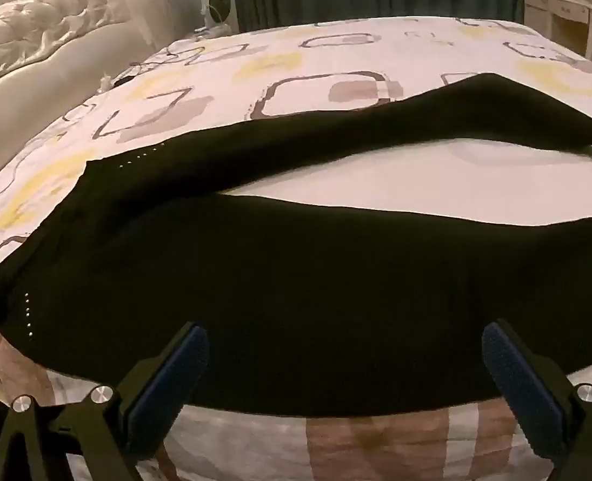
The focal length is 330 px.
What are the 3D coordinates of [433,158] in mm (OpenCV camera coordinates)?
(161, -97, 361)

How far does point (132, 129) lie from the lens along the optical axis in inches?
25.69

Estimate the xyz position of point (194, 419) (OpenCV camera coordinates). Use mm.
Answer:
(-74, 121, 199)

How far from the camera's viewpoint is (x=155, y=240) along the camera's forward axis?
0.318 meters

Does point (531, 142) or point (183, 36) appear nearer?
point (531, 142)

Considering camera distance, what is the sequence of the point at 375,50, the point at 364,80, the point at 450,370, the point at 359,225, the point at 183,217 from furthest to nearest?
the point at 375,50
the point at 364,80
the point at 183,217
the point at 359,225
the point at 450,370

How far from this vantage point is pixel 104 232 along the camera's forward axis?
13.46 inches

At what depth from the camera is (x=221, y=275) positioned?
0.273 meters

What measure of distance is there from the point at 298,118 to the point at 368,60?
40.2cm

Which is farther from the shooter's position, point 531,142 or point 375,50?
point 375,50

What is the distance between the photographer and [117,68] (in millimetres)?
1165

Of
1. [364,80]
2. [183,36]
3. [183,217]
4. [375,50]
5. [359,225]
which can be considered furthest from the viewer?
[183,36]

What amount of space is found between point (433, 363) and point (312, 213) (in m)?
0.172

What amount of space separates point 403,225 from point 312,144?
6.72 inches

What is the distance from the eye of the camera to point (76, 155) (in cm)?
63.5

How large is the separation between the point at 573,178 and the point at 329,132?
12.24 inches

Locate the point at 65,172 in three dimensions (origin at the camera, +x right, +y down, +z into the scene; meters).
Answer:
(-0.497, -0.135, 0.572)

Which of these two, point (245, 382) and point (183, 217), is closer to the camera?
point (245, 382)

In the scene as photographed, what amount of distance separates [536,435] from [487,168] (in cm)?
34.4

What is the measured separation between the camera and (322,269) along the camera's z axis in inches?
10.21

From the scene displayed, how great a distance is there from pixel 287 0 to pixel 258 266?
3.085 metres

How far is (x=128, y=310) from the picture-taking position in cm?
26.3

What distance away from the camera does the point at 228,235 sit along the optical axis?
0.999ft
